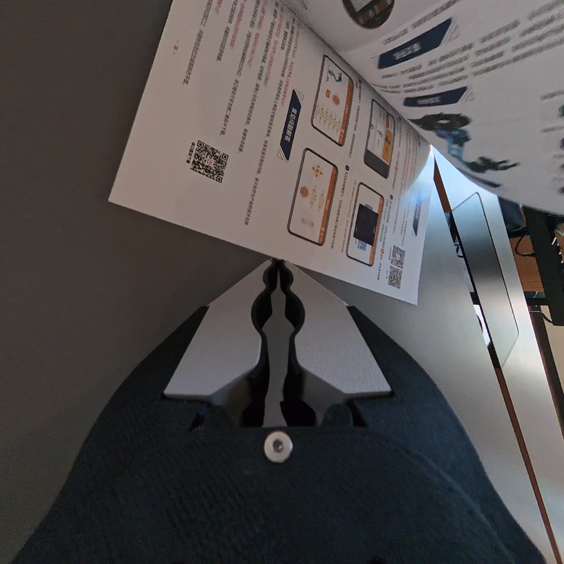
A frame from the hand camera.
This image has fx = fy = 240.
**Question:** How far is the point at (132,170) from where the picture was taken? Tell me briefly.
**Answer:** Around 133 millimetres.

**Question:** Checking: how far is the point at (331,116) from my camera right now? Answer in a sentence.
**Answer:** The depth is 211 millimetres.

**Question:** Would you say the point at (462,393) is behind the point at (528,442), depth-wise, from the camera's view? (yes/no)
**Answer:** No

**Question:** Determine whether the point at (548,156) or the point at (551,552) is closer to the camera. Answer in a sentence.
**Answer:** It's the point at (548,156).

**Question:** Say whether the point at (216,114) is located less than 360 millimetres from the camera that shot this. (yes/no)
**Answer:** Yes

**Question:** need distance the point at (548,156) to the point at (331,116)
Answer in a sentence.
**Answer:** The distance is about 155 millimetres.

